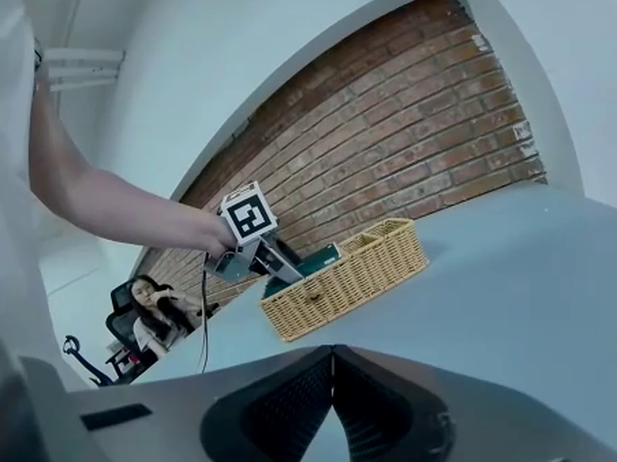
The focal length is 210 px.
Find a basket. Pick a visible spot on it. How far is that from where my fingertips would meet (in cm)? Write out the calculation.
Where the fingertips would meet: at (320, 347), depth ≈ 10.7 cm
Basket: at (382, 255), depth ≈ 33.9 cm
Forward = object depth - fingertip depth = 33.9 - 10.7 = 23.2 cm
Right of the fingertips ≈ 8.9 cm
Down from the fingertips ≈ -4.5 cm
Total distance = √(forward² + right² + down²) = √(23.2² + 8.9² + (-4.5)²) = 25.3 cm
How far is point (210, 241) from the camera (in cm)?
31.2
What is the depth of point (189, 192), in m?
1.136
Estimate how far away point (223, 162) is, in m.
0.937
